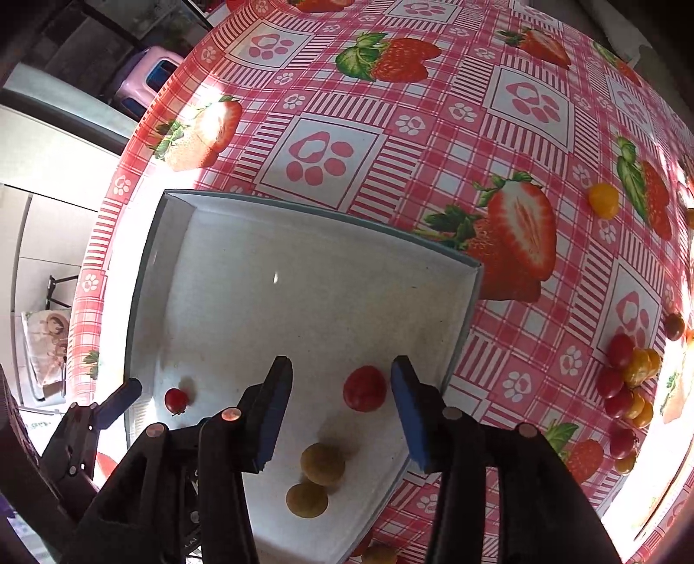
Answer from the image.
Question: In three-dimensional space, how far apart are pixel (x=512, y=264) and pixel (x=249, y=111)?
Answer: 236 mm

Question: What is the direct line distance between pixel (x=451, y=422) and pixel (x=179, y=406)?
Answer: 191 mm

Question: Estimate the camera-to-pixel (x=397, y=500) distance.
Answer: 135 mm

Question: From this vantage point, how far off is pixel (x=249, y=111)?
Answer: 184 mm

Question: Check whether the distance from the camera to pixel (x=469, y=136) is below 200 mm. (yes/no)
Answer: yes

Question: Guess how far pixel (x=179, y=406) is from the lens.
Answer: 167 mm

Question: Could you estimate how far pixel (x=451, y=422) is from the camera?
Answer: 73 mm

